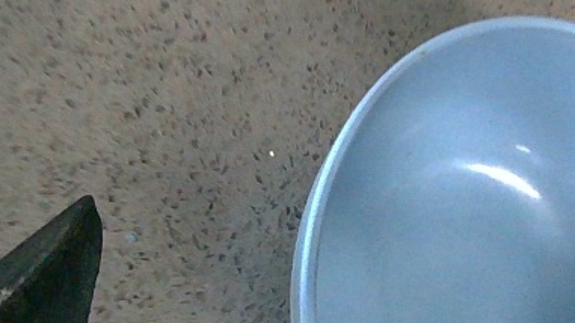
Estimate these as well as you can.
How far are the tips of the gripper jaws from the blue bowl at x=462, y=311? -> 8.7 cm
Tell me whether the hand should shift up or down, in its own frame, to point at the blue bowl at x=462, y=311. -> down
